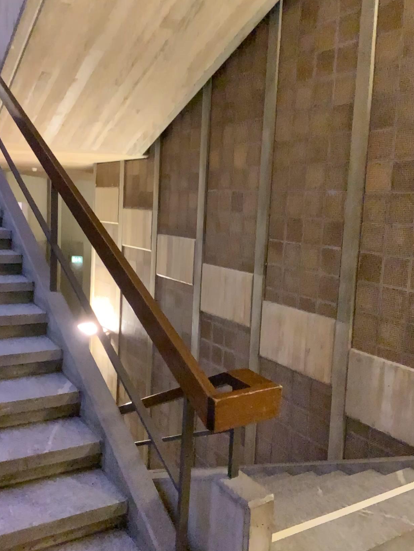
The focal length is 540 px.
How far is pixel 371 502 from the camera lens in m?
3.06

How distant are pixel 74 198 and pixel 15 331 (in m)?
0.99

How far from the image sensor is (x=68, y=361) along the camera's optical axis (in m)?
3.19

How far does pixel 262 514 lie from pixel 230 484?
197 mm

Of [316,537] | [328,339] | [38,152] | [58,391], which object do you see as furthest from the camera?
[328,339]

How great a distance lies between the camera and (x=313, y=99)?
16.2ft

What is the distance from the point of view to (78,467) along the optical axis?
2.72 metres

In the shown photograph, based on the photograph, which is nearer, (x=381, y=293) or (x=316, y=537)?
(x=316, y=537)

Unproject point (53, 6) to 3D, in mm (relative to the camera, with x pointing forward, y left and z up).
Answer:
(4740, 1373, 2411)

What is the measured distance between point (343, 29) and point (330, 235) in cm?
179

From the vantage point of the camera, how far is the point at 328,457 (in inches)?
190

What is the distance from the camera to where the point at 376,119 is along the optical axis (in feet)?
14.2

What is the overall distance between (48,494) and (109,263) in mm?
1113

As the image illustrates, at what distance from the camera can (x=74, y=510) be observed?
2.38 m

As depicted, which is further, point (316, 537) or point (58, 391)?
point (58, 391)

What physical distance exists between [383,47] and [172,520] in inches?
149

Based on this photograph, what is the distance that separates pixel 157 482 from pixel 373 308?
8.87ft

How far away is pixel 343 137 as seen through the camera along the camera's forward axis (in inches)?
182

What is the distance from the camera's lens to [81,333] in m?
3.06

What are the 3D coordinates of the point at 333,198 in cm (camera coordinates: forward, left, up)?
(476, -113, 69)

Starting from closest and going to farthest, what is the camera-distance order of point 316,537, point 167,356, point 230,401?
point 230,401, point 167,356, point 316,537

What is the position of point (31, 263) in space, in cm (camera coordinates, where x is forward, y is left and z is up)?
(392, 128, 9)

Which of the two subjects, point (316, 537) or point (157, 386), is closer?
point (316, 537)
